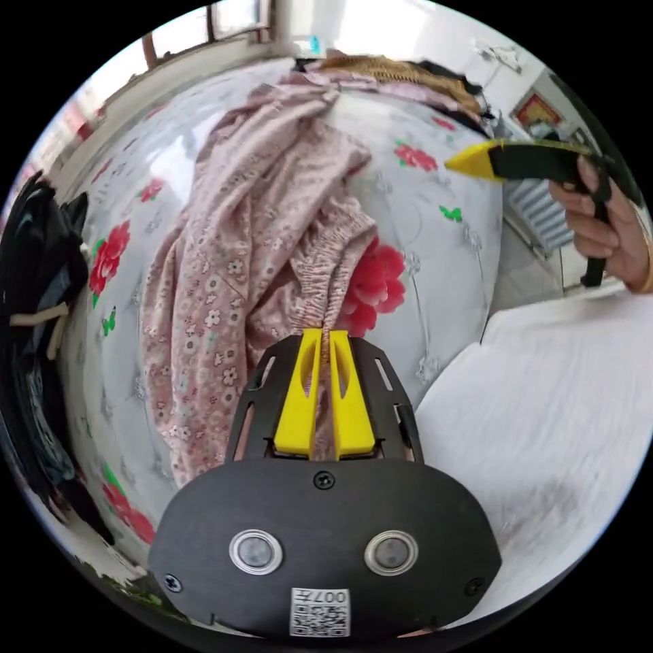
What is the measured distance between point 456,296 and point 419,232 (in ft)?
0.182

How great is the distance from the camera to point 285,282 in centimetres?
12.1

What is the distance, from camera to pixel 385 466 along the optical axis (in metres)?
0.049

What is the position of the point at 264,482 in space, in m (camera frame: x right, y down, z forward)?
(-0.019, 0.044, 0.044)

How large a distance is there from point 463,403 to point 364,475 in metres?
0.098

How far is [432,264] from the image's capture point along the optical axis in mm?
120

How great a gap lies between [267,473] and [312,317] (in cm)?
8.6

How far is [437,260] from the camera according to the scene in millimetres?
120

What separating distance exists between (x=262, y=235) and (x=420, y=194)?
0.438 ft

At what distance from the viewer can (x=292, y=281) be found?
12.1 cm

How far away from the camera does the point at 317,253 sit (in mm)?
117

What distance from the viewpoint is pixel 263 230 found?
118mm

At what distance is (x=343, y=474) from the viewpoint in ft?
0.155

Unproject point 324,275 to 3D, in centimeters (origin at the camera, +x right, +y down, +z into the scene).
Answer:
(-0.3, -3.5, 11.5)

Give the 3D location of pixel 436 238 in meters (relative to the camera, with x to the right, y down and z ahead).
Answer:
(0.081, -0.071, 0.121)

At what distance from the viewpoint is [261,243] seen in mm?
118
